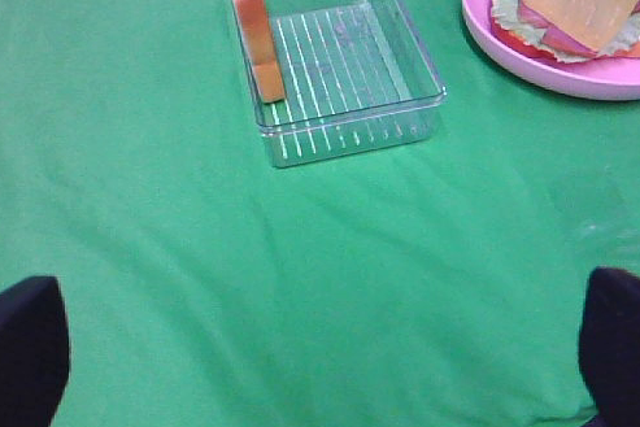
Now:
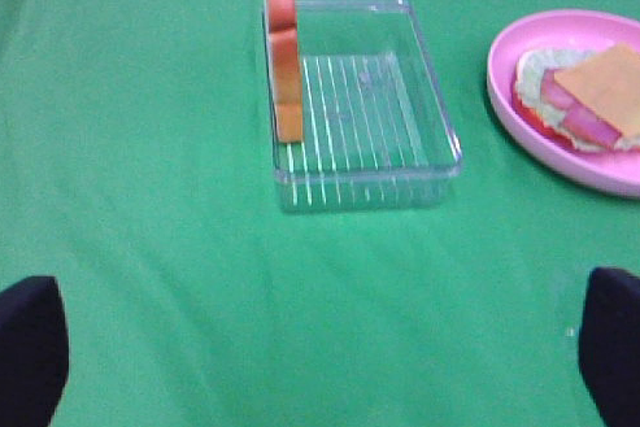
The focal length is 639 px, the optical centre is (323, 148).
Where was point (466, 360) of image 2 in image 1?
[474, 279]
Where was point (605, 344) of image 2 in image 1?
on the gripper
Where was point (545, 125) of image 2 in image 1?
[526, 44]
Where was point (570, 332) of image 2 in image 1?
[575, 236]
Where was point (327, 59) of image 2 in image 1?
[301, 16]
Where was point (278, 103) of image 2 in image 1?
[254, 63]
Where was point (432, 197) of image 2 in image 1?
[421, 130]
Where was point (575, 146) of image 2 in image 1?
[559, 59]
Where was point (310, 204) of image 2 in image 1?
[301, 156]
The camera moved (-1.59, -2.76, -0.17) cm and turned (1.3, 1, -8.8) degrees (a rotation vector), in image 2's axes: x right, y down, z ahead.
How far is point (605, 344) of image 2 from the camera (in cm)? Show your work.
Same point in image 1: it moves with the camera, so can't triangulate
Depth ≈ 11.1 cm
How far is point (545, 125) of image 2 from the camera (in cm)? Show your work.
Same point in image 1: (526, 44)
Lens distortion: small
With the camera's turn undone = (526, 44) rotated by (-1.3, -1, 8.8) degrees = (526, 90)
Parallax in y = 90 − 125 = -35 px
Pixels from centre = 90 − 148 = -58 px
Depth = (focal length × move down − pixels from centre × move ahead) ÷ parallax = (639 × (-2.76) − (-58) × (-0.17)) ÷ (-35) = (-1763.64 − 9.86) ÷ (-35) = -1773.5 ÷ (-35) = 50.7 cm
